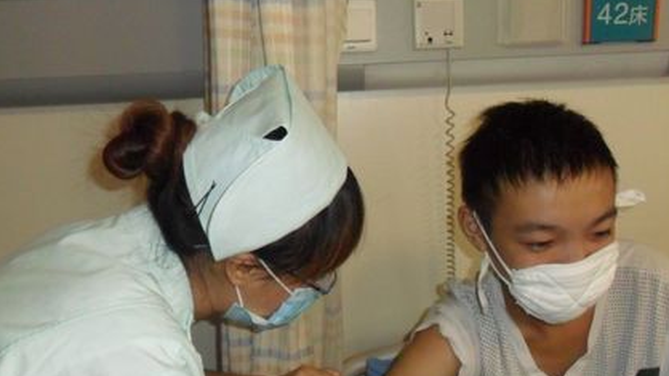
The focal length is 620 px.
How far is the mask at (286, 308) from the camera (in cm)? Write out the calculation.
Edge pixels: (223, 317), (323, 291)
Physical size ≈ 12.2 cm
Apparent size = √((323 - 223)² + (317 - 291)²) = 103 px
Depth = focal length × physical size / apparent size = 620 × 12.2 / 103 = 73.4 cm
